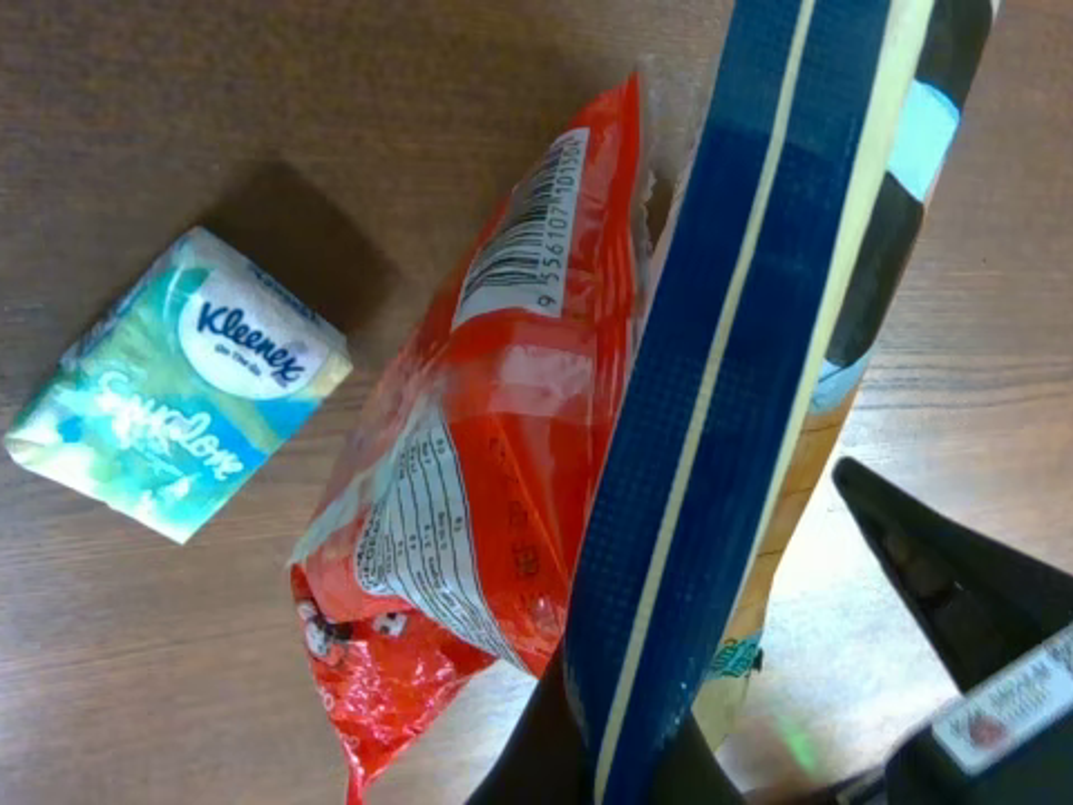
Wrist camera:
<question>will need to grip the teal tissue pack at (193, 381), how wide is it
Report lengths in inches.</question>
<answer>3.0 in</answer>
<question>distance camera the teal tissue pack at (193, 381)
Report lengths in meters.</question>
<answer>0.191 m</answer>
